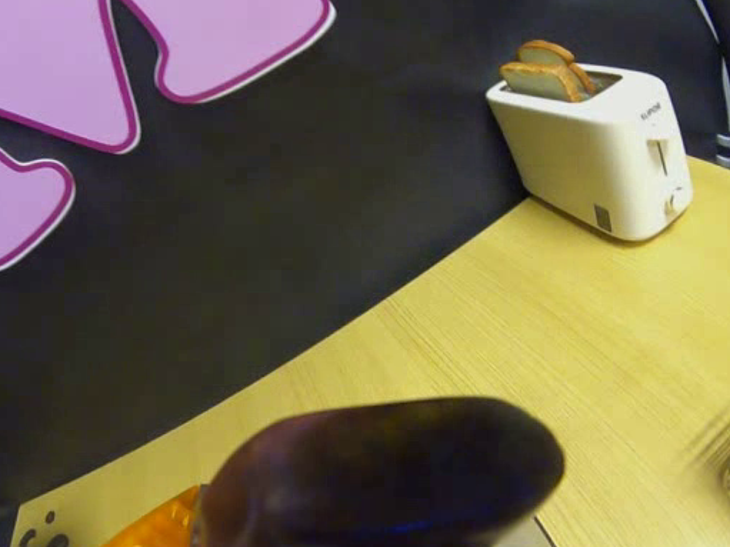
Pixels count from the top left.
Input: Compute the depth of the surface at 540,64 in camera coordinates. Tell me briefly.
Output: In this image, the depth of the surface at 540,64 is roughly 42.2 cm.
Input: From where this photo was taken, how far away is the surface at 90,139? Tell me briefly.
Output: From where the picture was taken, the surface at 90,139 is about 26.8 cm away.
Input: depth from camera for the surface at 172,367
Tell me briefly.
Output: The depth of the surface at 172,367 is 44.9 cm.
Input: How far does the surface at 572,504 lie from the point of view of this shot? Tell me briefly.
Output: In this image, the depth of the surface at 572,504 is roughly 28.2 cm.
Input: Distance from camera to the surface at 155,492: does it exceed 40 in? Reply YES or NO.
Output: NO.
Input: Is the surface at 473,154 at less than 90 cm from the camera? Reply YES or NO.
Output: YES.
